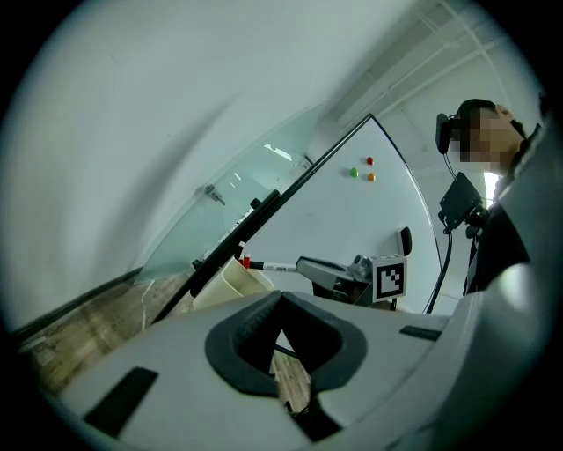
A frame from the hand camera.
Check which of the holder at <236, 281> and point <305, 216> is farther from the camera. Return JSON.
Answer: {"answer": "point <305, 216>"}
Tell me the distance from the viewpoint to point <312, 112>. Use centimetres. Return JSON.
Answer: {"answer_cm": 110.0}
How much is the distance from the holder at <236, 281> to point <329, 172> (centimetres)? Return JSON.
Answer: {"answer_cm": 35.1}
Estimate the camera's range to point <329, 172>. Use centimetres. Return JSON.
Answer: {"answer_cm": 34.0}
